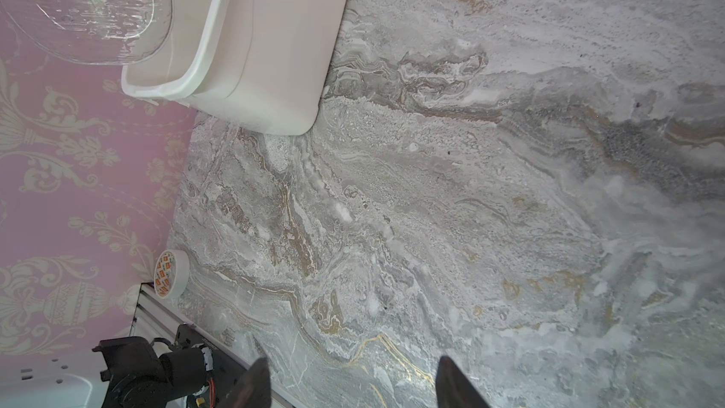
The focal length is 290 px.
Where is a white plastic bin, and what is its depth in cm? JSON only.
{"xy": [241, 59], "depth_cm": 30.7}
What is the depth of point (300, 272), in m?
0.40
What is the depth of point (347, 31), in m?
0.42
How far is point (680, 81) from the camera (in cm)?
21.3
